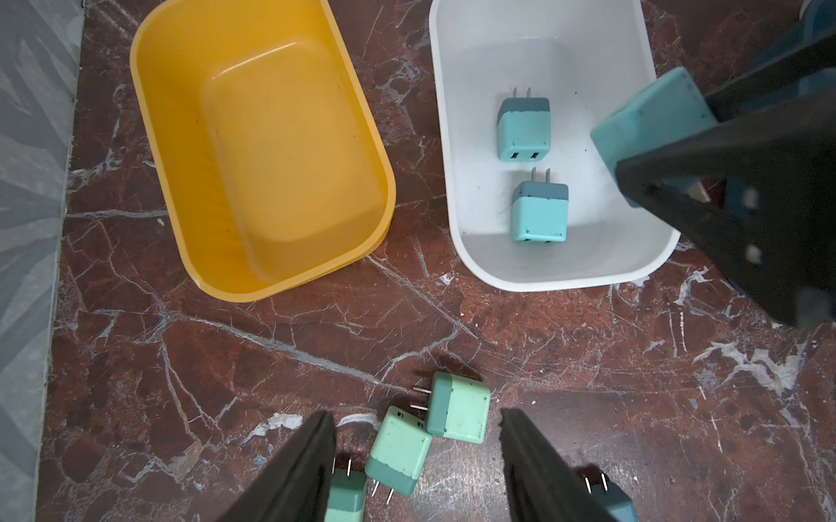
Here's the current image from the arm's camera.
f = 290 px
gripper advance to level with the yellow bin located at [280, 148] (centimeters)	23.7
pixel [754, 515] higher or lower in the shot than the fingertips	lower
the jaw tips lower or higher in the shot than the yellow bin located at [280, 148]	lower
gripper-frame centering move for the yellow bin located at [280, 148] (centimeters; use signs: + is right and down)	-13.2, -4.9
